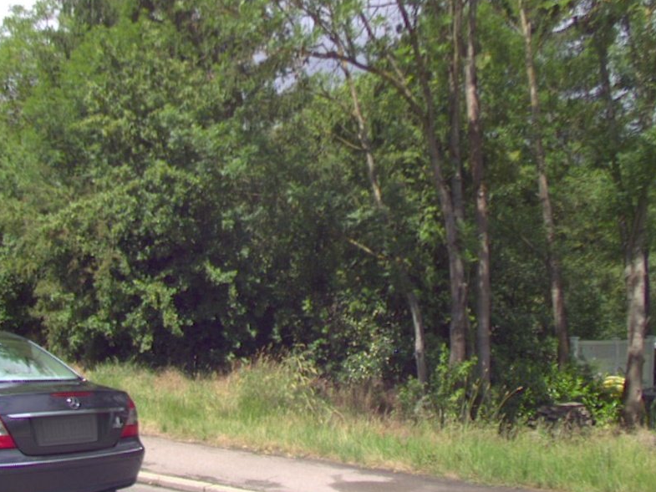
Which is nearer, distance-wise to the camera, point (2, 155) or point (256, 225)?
point (256, 225)

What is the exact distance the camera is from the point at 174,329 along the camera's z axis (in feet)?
55.2

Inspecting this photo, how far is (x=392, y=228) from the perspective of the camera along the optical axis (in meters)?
16.6

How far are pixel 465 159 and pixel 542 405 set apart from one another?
16.0ft

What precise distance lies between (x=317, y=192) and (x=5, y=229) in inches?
283

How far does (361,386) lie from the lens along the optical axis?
51.6ft

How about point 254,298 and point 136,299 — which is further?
point 254,298

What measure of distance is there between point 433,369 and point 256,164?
4770 millimetres

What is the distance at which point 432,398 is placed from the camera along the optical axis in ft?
47.4

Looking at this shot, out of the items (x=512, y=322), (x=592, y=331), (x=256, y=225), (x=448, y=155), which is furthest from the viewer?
(x=592, y=331)

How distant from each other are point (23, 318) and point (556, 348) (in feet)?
38.1

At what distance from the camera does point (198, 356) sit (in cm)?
1660

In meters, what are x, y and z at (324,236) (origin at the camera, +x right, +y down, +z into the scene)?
(-0.08, -0.16, 15.86)

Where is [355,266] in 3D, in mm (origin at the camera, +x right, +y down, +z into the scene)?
(508, 409, 16523)

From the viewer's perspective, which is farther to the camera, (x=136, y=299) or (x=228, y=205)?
(x=228, y=205)

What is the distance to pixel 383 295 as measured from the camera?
1604 centimetres

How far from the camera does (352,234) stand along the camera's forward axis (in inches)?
636

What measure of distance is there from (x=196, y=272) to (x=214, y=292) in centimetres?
66

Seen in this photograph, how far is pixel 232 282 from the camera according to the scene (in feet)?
52.9

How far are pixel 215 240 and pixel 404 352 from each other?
4.08 m

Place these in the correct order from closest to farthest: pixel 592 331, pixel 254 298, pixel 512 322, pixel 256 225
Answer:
pixel 256 225 < pixel 254 298 < pixel 512 322 < pixel 592 331

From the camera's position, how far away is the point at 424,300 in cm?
1636

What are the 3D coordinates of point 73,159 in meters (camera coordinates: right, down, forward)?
(-5.89, -2.00, 18.90)
